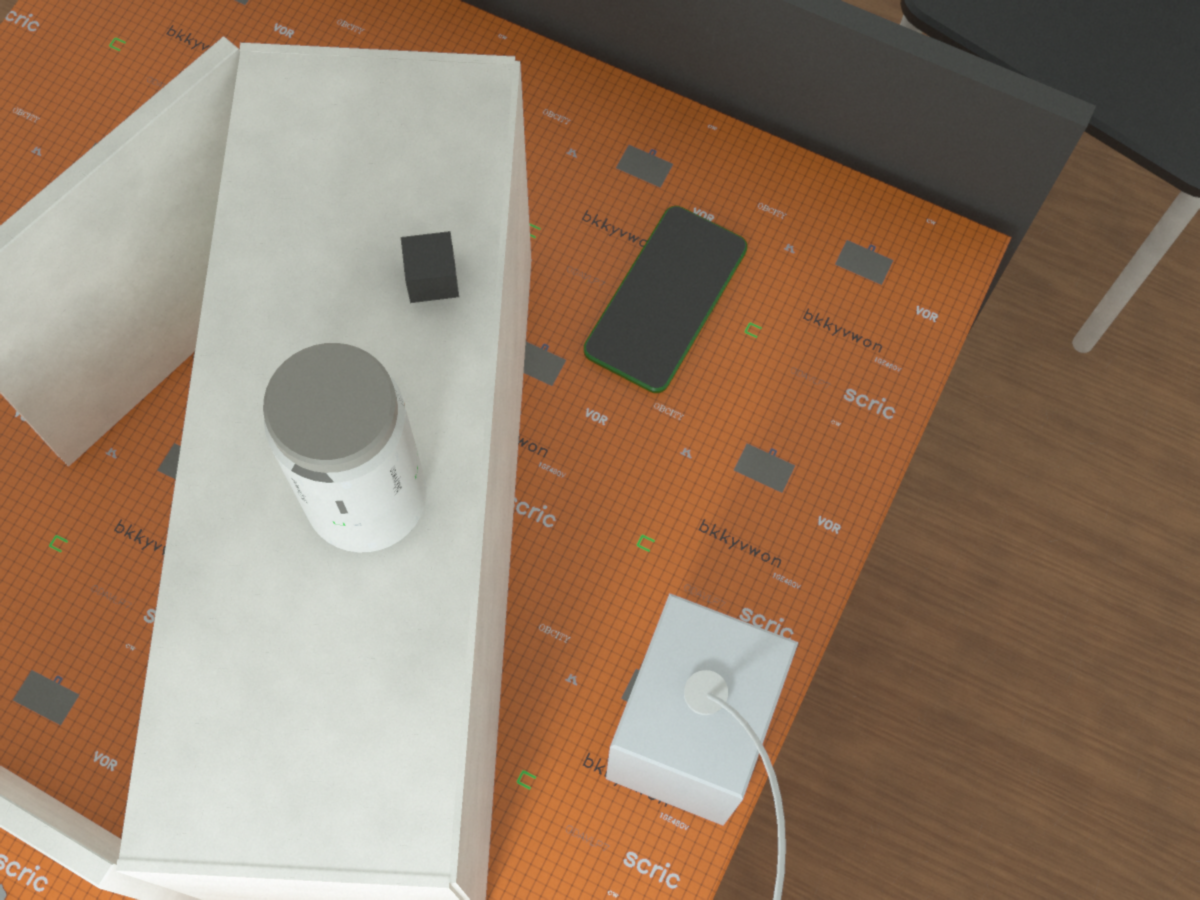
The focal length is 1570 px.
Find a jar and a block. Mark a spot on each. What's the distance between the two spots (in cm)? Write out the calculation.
Jar: pixel (345, 446), depth ≈ 75.9 cm
Block: pixel (429, 267), depth ≈ 92.3 cm
Gap across the image ≈ 10.8 cm
Depth gap = 92.3 − 75.9 = 16.4 cm
Straight-line distance = √(gap across the image² + depth gap²) = √(10.8² + 16.4²) = 19.6 cm
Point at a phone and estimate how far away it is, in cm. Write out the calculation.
Pixel: (665, 299)
Opposite edges: (626, 275), (705, 322)
Size in the image = √((705 − 626)² + (322 − 275)²) = 92 px
Physical size ≈ 7.4 cm
Distance = focal length × physical size ÷ size in the image = 1570 × 7.4 ÷ 92 = 126.3 cm
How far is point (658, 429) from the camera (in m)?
1.22
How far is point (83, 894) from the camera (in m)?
1.10
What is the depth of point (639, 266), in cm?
126.2
